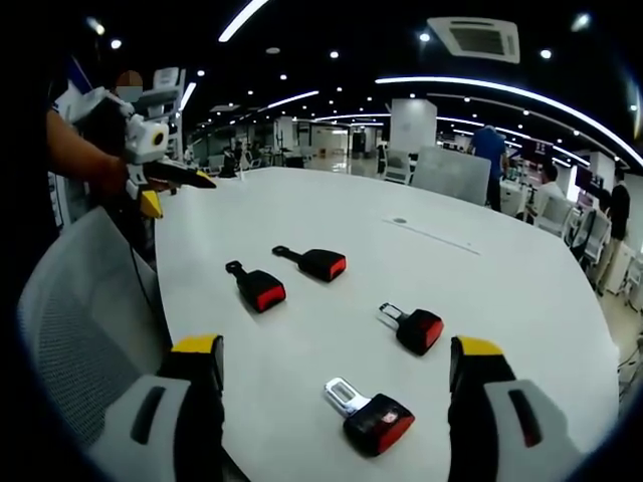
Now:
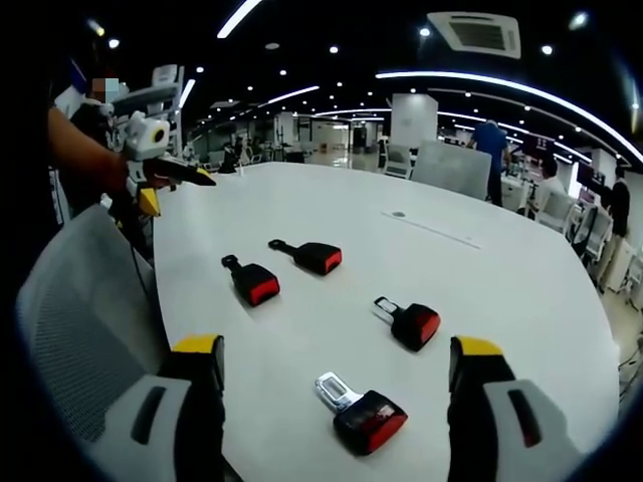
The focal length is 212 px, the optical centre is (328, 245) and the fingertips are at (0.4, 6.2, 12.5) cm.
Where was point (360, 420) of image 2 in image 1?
[371, 423]
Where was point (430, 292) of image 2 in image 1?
[432, 297]
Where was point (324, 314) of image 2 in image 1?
[329, 320]
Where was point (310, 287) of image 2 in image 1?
[316, 294]
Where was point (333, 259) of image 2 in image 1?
[337, 266]
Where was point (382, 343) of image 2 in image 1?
[387, 348]
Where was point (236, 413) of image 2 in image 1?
[242, 417]
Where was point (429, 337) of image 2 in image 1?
[433, 342]
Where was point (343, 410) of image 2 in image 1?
[352, 413]
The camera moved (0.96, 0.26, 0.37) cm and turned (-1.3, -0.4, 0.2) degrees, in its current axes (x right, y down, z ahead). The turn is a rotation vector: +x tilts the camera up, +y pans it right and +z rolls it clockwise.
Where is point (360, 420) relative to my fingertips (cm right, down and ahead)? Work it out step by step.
In image 1: (371, 423)
Lens distortion: too large to triangulate
Depth by eye ≈ 11.8 cm
Right of the camera ≈ 2.4 cm
Down from the camera ≈ 13.2 cm
From the fingertips = (right, down, depth) - fingertips = (2.4, 13.2, 11.8) - (0.4, 6.2, 12.5) = (2.0, 7.0, -0.7) cm
Between the fingers? no
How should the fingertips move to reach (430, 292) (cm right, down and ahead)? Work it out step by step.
In image 1: (432, 297)
Lens distortion: too large to triangulate
Depth by eye ≈ 29.5 cm
Right of the camera ≈ 15.7 cm
Down from the camera ≈ 7.3 cm
From the fingertips = (right, down, depth) - fingertips = (15.7, 7.3, 29.5) - (0.4, 6.2, 12.5) = (15.3, 1.1, 17.0) cm
Between the fingers? no
